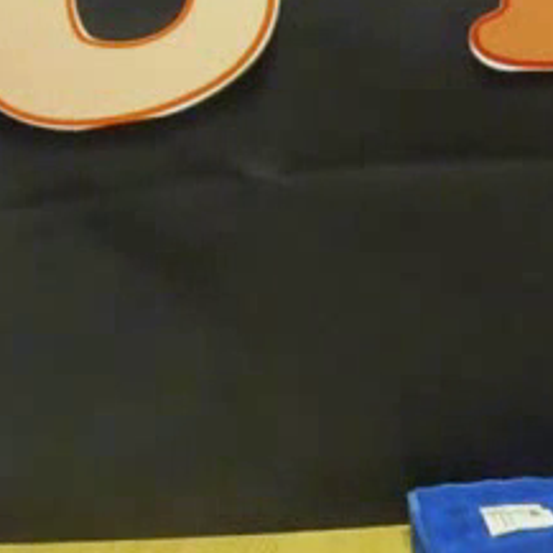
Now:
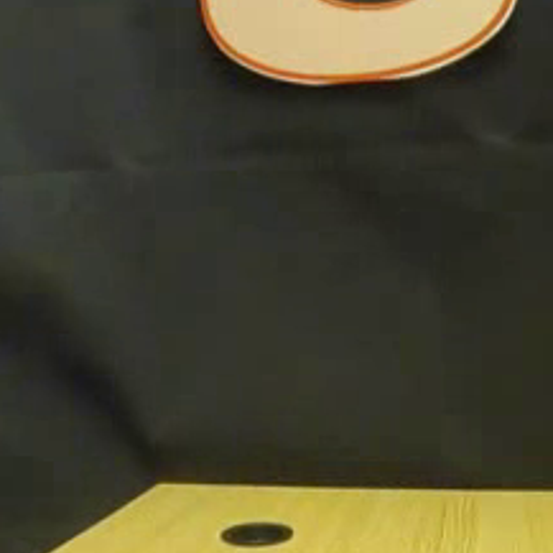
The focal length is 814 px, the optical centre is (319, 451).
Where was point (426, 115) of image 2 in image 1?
[196, 151]
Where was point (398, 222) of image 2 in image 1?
[169, 266]
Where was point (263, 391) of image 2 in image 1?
[55, 446]
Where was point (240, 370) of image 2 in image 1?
[30, 427]
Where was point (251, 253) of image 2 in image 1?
[27, 307]
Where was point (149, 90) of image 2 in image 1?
out of view
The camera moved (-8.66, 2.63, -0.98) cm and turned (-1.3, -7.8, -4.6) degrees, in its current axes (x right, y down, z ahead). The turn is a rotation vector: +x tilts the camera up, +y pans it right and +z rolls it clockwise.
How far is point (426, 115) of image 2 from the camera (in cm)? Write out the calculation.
In image 1: (196, 151)
Lens distortion: too large to triangulate
Depth by eye ~ 62.2 cm
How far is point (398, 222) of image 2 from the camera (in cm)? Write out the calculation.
In image 1: (169, 266)
Lens distortion: too large to triangulate
Depth by eye ~ 66.0 cm
